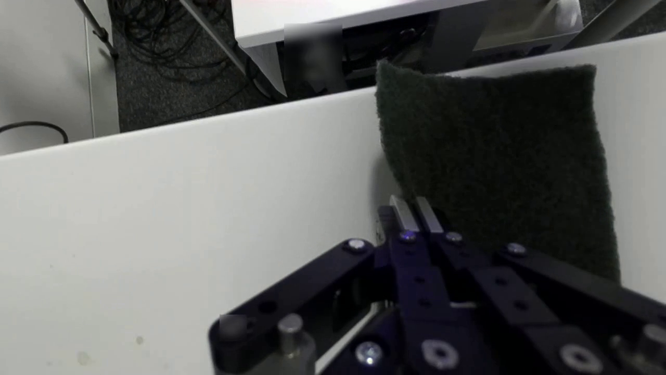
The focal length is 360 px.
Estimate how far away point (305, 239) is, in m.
0.202
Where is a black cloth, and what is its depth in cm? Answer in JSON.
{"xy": [499, 151], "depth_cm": 17.5}
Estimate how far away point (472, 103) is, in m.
0.177
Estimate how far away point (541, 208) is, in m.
0.172
